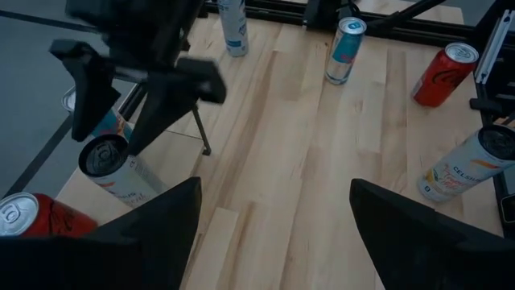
- To reach the blue Red Bull can at x=346, y=43 in this image, which way should the white can at x=118, y=171 go vertically?
- Up
- To get the white can at x=118, y=171 over to the blue Red Bull can at x=346, y=43, would it have to go right or left in the image?
- Right
- Depth from the camera, the white can at x=118, y=171 as reference: is the blue Red Bull can at x=346, y=43 closer or farther?
- Farther
